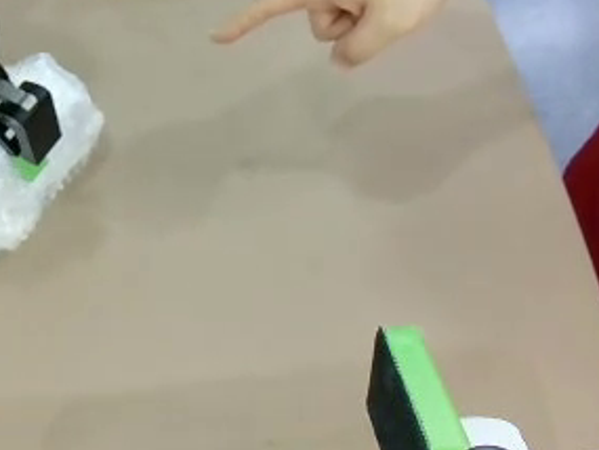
The surface at (238, 188) closer than the surface at (101, 408)?
=> Nope
I'm checking: the surface at (238, 272) further than 23 centimeters from the camera?
=> Yep
distance from camera to the surface at (66, 194) in cm?
=> The estimated depth of the surface at (66, 194) from the camera is 55.8 centimeters.
Estimate how far from the lens the surface at (190, 322) is. (in cm)
=> The distance between the lens and the surface at (190, 322) is 52.1 centimeters.
In this picture, how far from the camera is the surface at (549, 276) in cm?
=> From where the picture was taken, the surface at (549, 276) is about 55.3 centimeters away.
